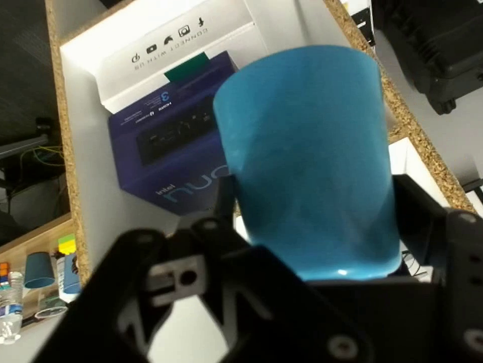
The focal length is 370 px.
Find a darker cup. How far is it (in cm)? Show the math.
Position in the image: (38, 270)
Opposite edges: (34, 252), (40, 287)
Apparent size = √((40 − 34)² + (287 − 252)²) = 36 px
Physical size ≈ 9.8 cm
Distance = focal length × physical size / apparent size = 370 × 9.8 / 36 = 100.7 cm
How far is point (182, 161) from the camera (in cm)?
41.2
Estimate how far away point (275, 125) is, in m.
0.14
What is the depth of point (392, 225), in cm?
14.1
